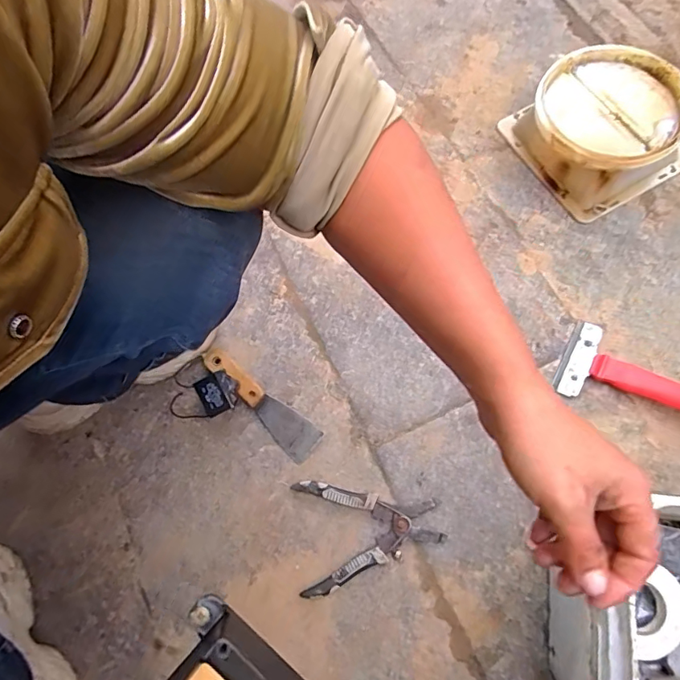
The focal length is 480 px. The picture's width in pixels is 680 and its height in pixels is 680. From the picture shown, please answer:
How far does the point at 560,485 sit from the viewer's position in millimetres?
253

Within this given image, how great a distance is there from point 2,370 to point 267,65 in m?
0.179

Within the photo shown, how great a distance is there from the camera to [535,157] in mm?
694

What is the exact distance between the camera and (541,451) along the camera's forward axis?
0.259 m

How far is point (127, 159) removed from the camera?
225mm

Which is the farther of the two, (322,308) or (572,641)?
(322,308)

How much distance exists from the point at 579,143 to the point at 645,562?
1.747 feet

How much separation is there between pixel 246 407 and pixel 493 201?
0.440 m

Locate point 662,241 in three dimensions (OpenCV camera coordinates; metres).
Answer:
(0.432, -0.132, 0.649)

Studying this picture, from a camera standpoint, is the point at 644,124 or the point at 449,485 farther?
the point at 644,124

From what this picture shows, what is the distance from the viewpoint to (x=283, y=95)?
23.5 cm

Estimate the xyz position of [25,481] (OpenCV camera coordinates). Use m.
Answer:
(-0.401, 0.180, 0.618)

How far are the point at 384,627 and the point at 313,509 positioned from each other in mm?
144

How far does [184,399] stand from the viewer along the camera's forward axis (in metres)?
0.617

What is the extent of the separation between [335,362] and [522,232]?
314mm

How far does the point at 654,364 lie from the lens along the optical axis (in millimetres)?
596

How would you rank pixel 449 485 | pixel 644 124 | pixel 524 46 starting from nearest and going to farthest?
pixel 449 485 → pixel 644 124 → pixel 524 46

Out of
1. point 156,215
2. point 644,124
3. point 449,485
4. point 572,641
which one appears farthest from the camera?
point 644,124

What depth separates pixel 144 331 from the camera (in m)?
0.311

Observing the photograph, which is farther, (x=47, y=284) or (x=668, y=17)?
(x=668, y=17)

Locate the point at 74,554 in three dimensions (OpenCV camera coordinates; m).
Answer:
(-0.310, 0.250, 0.565)

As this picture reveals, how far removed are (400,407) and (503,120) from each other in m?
0.461

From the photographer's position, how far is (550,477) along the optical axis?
25.5 centimetres
